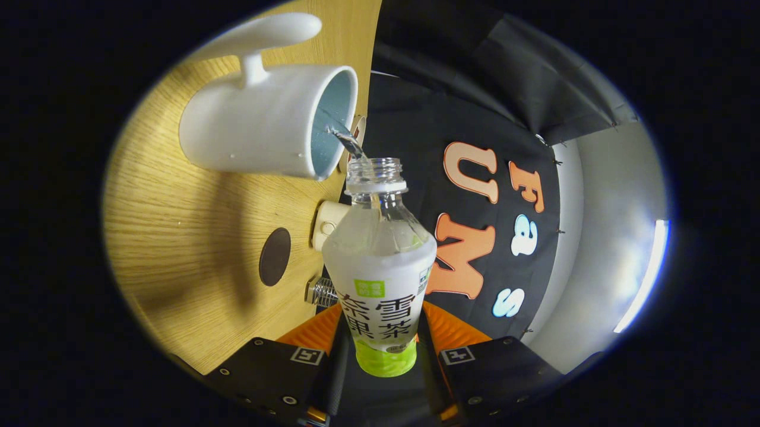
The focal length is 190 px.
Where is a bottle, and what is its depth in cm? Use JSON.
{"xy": [378, 248], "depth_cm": 8.3}
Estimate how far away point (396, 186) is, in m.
0.088
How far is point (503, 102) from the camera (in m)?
0.727
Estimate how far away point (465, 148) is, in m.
0.787
